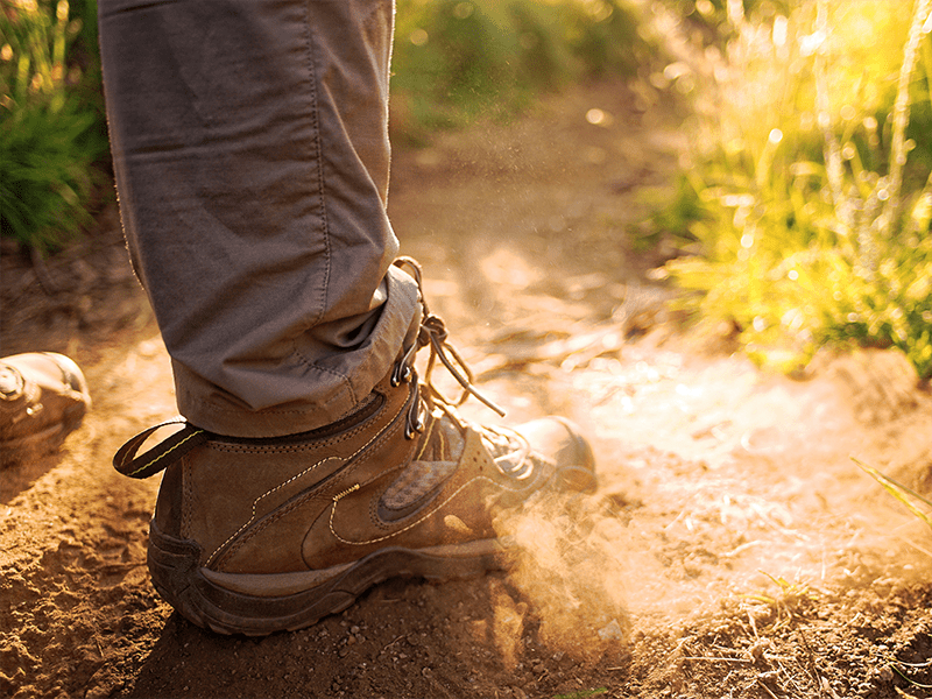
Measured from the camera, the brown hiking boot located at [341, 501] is 0.397 m away.
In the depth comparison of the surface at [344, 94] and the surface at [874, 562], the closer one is the surface at [344, 94].
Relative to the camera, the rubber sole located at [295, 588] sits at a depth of 0.399 m.
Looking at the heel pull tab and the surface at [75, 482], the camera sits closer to the heel pull tab.
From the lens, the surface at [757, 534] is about 0.487 m away.
